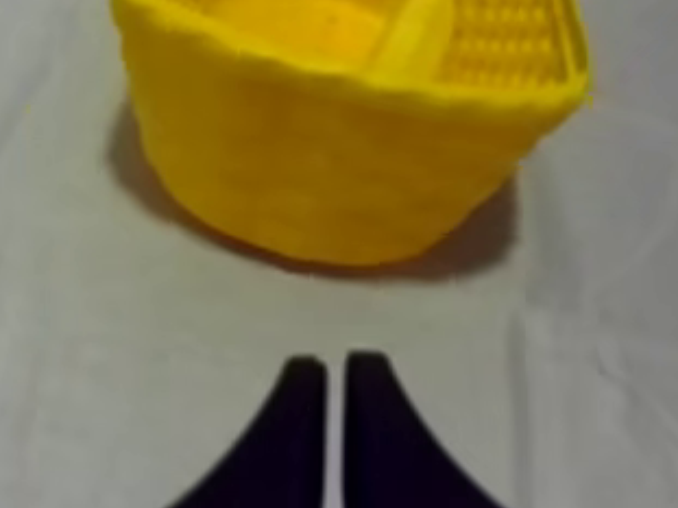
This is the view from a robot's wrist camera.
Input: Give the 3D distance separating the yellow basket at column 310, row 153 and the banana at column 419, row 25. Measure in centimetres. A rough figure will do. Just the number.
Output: 20
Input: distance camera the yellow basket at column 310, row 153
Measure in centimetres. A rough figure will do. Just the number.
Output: 29
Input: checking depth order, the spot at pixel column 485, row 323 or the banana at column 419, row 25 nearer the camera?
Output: spot at pixel column 485, row 323
